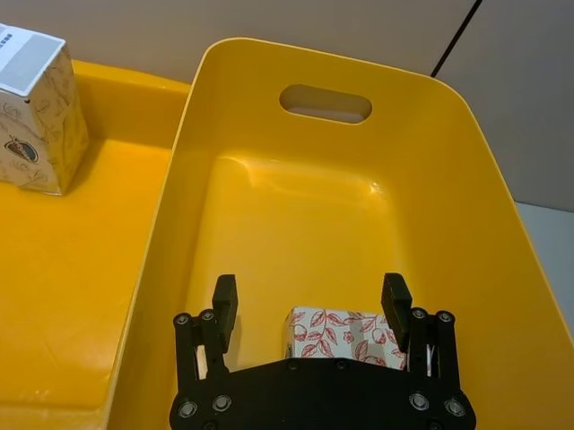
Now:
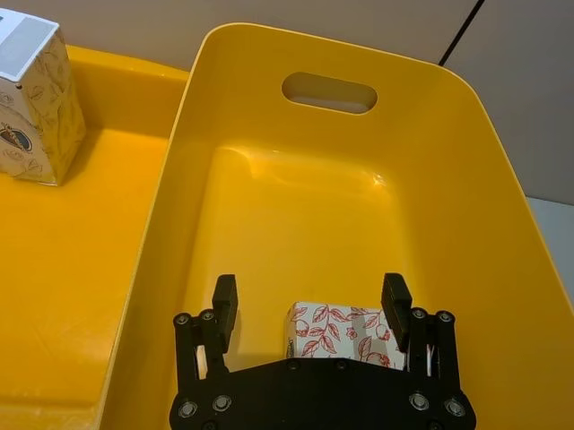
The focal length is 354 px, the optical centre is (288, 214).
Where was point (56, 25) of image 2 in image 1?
[63, 42]
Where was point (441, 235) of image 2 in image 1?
[436, 241]
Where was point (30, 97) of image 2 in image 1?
[37, 110]
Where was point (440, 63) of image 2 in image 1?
[433, 74]
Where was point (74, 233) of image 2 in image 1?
[78, 241]
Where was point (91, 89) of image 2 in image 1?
[94, 101]
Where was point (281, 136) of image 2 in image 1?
[279, 146]
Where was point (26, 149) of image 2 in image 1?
[32, 160]
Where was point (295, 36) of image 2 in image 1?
[292, 50]
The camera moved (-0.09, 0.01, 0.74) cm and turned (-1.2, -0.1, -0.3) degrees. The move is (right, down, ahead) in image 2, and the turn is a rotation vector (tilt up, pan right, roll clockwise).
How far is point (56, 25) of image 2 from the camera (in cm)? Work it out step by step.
Match in image 1: (63, 42)
Lens distortion: small
Corrected for the turn = (63, 42) rotated by (1.2, 0.1, 0.3) degrees = (62, 32)
Shift in y = 32 - 25 = 7 px, too small to triangulate
Depth by eye ~ 22.4 cm
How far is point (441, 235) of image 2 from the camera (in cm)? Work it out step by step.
Match in image 1: (436, 241)
Lens distortion: small
Corrected for the turn = (436, 241) rotated by (1.2, 0.1, 0.3) degrees = (436, 234)
Shift in x = 436 - 441 = -5 px, too small to triangulate
Depth by eye ~ 27.4 cm
